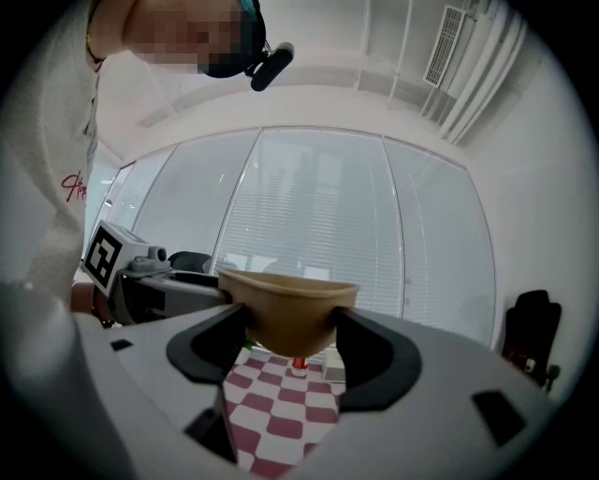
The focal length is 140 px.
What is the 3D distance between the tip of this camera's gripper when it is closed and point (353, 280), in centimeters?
64.0

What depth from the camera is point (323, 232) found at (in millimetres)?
736

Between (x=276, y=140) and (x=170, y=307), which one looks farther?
(x=276, y=140)

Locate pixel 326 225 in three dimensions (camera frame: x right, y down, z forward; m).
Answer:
(0.167, -0.079, 0.744)

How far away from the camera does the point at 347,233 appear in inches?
28.37

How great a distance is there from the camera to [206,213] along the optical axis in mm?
818

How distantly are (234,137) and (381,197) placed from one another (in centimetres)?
125.1

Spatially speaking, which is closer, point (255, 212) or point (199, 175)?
point (255, 212)

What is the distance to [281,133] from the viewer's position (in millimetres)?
973

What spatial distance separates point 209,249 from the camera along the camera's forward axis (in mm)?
746

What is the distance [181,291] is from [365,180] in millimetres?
977

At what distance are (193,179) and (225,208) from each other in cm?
46.8

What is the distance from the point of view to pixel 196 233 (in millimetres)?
783

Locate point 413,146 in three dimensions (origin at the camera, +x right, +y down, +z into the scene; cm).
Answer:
(98.8, -78.1, 84.4)

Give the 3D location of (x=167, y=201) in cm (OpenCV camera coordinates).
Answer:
(-103.4, -31.6, 88.8)

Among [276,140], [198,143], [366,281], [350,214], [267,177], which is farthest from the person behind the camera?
[198,143]

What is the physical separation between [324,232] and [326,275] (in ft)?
0.734

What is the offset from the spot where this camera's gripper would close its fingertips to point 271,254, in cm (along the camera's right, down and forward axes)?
(-11.4, 2.2, 62.1)

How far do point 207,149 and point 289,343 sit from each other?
1.488 meters

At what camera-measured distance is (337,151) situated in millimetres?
880

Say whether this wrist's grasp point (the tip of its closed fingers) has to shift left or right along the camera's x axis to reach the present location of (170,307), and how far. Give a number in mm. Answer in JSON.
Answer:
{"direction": "left", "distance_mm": 98}

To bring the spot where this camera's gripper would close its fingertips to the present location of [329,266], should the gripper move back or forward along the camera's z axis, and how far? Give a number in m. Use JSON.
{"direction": "forward", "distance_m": 0.580}

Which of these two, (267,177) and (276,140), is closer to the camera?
(267,177)

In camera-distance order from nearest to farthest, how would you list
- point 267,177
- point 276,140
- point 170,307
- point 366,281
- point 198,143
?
point 170,307, point 366,281, point 267,177, point 276,140, point 198,143

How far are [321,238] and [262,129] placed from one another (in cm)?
105.5

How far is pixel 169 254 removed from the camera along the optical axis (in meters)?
0.760

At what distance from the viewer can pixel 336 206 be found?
30.21 inches
